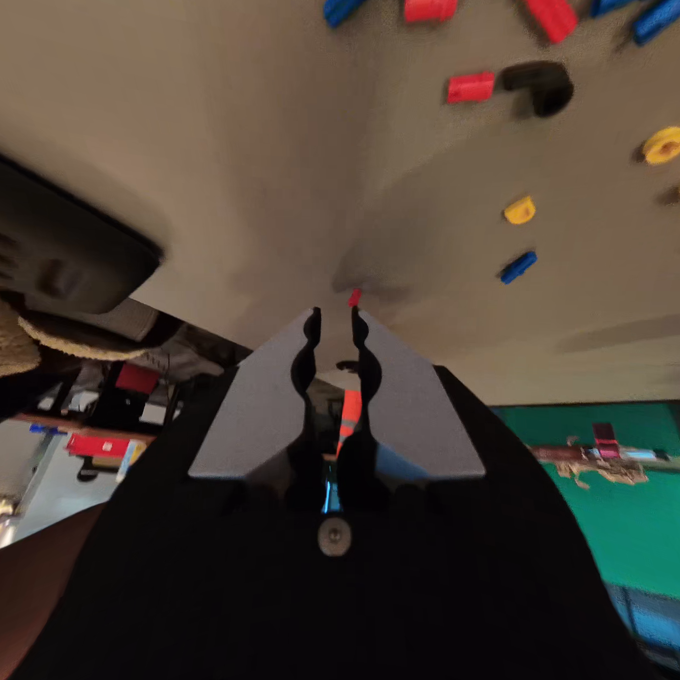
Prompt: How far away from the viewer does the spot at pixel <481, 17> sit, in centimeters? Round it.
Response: 6 cm

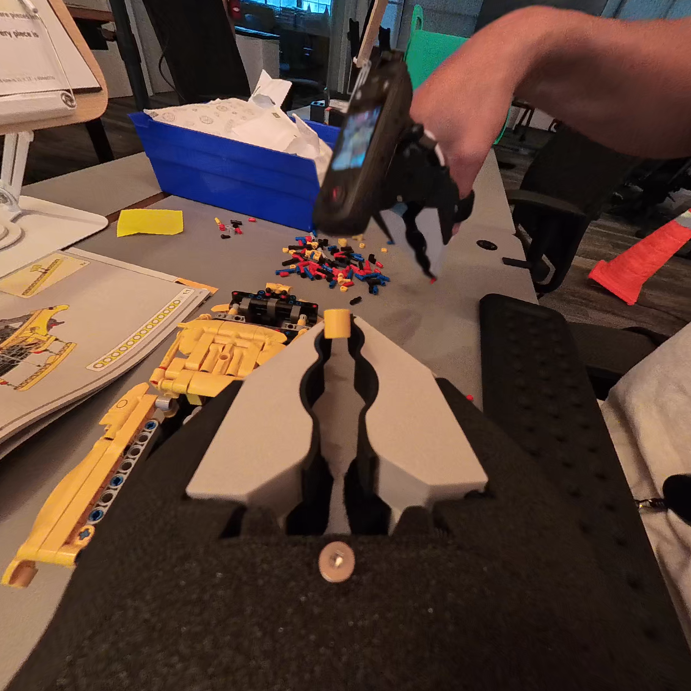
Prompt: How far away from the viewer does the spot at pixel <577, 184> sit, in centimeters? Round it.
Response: 95 cm

